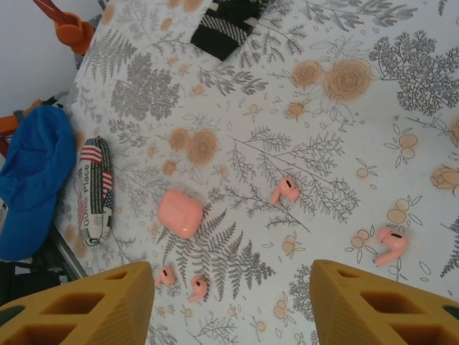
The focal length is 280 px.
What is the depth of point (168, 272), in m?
0.325
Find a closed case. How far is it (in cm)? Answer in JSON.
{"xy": [180, 213], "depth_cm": 31.8}
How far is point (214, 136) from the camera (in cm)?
33.5
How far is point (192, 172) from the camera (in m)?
0.344
